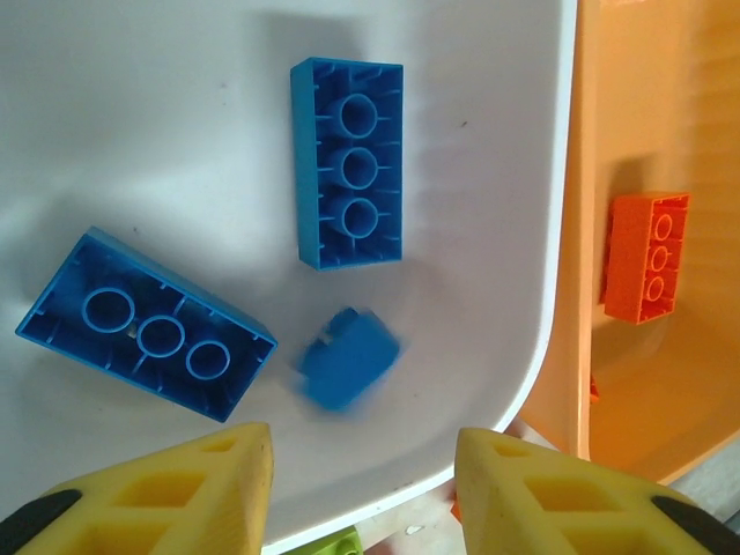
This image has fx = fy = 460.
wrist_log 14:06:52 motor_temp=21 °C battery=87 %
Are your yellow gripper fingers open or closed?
They are open, with a gap between them.

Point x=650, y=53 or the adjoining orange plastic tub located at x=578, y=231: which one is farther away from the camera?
That would be point x=650, y=53.

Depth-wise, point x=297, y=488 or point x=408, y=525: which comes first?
Point x=297, y=488 is the nearer one.

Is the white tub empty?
No, there are blue blocks in it.

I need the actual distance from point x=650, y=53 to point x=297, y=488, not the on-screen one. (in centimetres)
That's roughly 25.0 cm.

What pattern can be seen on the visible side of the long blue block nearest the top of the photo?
A row of three round rings

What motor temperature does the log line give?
21 °C

